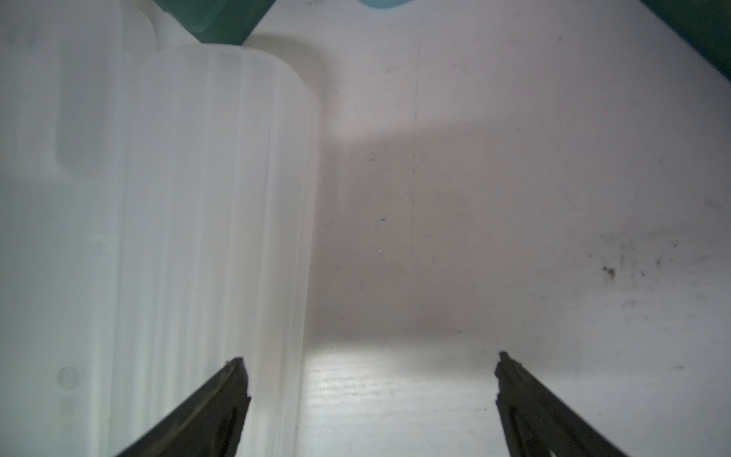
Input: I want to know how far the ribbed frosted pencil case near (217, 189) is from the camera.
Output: 4.6 inches
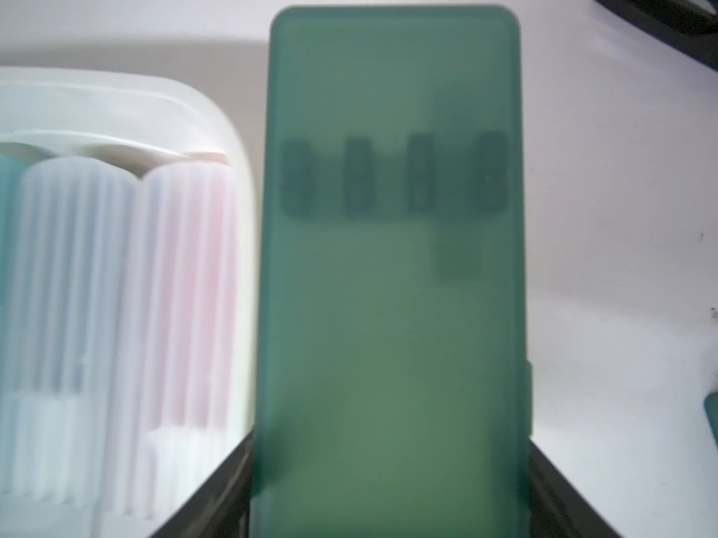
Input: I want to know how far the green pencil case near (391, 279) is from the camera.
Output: 3.0 inches
